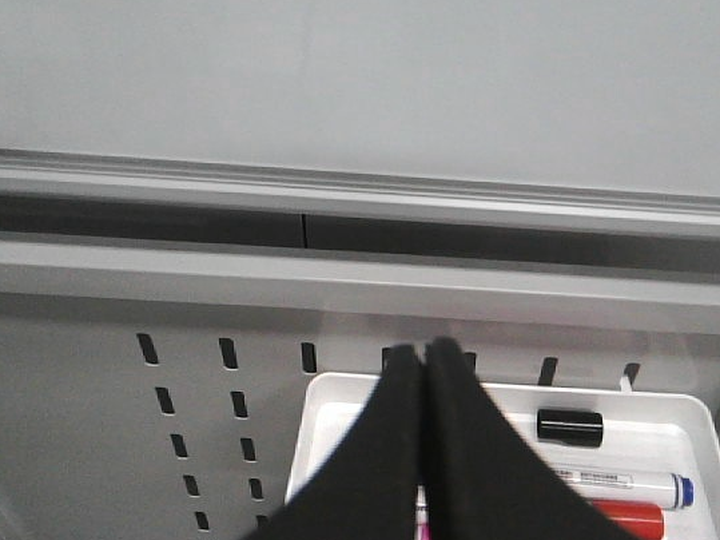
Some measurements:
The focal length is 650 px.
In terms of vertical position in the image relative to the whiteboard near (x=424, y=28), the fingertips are further down.
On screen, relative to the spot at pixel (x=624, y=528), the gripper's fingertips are higher.
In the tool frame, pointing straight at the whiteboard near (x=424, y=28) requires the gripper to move up.
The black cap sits 33.2 cm from the camera.
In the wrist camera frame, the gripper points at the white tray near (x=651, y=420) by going down.
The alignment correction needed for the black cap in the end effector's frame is 7.3 cm right and 14.6 cm down.
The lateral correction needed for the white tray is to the right.
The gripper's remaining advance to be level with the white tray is 17.9 cm.
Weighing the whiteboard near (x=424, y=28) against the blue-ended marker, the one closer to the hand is the whiteboard.
